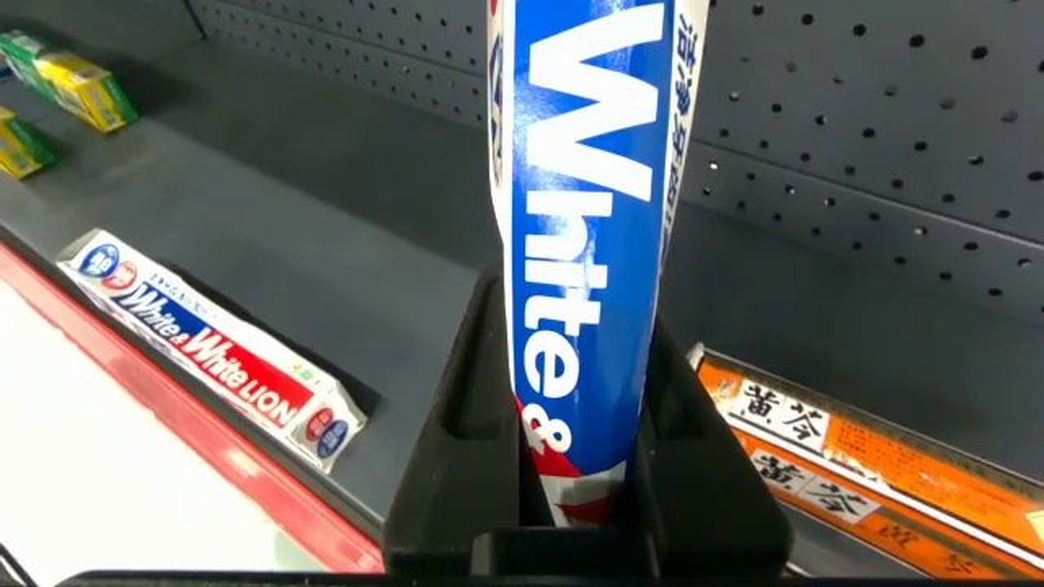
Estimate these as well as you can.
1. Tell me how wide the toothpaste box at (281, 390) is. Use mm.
About 35 mm
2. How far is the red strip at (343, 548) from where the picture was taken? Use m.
About 0.262 m
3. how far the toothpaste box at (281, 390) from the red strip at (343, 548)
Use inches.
About 3.4 in
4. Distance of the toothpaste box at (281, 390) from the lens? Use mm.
About 248 mm
